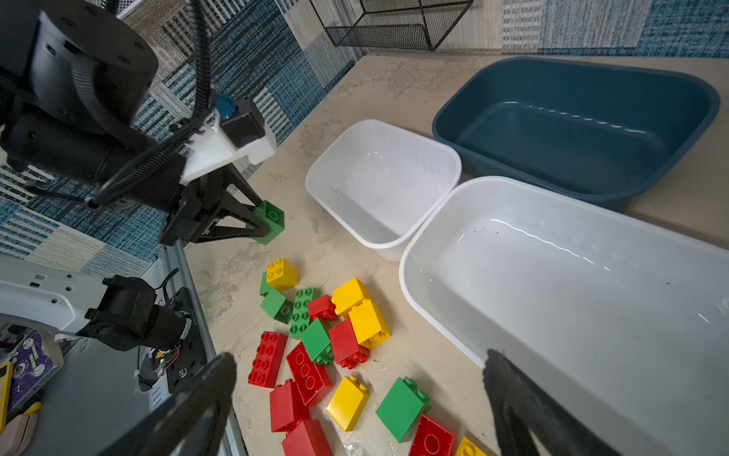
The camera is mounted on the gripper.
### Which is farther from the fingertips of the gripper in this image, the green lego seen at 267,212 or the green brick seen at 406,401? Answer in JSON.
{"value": "green lego"}

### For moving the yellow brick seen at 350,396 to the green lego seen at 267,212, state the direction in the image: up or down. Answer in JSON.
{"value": "up"}

